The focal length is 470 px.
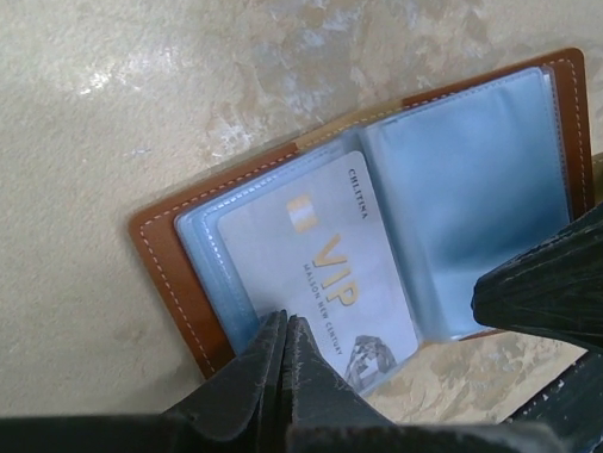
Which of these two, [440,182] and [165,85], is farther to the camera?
[440,182]

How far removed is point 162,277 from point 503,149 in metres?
0.125

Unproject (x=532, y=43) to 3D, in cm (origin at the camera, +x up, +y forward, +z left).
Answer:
(7.8, 19.9, -9.9)

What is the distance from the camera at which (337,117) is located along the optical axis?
160mm

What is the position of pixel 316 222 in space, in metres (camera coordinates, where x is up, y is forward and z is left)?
(0.001, 0.150, -0.005)

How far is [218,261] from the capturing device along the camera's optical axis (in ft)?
0.450

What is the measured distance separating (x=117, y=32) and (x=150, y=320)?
0.081m

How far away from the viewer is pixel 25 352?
127 millimetres

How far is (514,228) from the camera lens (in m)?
0.176

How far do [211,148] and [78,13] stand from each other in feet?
0.156

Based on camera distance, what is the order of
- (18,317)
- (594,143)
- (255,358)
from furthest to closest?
(594,143), (18,317), (255,358)

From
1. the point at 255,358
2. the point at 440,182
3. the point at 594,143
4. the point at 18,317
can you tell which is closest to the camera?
the point at 255,358

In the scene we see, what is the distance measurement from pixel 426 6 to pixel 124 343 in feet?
0.507

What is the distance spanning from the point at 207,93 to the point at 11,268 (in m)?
0.072

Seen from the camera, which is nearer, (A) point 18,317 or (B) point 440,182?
(A) point 18,317

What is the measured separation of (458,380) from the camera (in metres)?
0.215

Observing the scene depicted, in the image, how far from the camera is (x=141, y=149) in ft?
0.435

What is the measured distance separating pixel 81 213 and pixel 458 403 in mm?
187

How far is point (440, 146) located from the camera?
0.160m

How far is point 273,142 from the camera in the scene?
151 mm

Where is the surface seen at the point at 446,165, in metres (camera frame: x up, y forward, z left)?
(0.021, 0.162, -0.051)

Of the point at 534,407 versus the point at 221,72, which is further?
the point at 534,407

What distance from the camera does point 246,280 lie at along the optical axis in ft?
0.465
